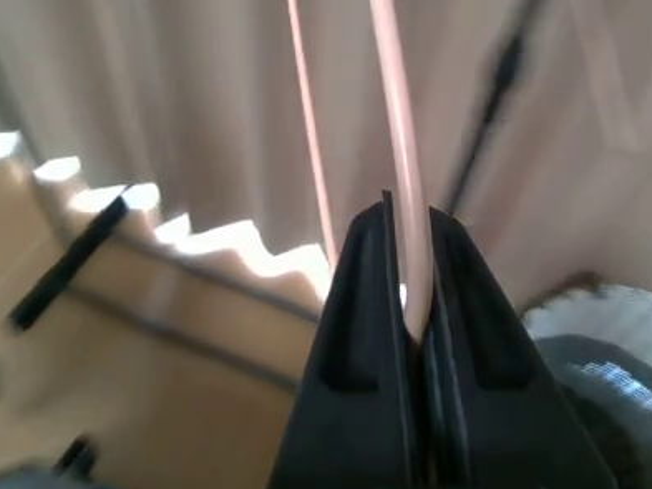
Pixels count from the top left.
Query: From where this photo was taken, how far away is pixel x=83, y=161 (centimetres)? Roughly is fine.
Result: The camera is 131 cm from pixel x=83, y=161.
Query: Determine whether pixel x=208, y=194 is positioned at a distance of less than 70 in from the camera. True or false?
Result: true
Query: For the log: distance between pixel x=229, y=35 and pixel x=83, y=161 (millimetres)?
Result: Looks like 636 mm.
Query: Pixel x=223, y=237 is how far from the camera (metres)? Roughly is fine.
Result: Around 1.24 m.
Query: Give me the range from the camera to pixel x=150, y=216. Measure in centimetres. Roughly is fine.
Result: About 126 cm from the camera.
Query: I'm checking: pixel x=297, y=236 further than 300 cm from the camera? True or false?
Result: false
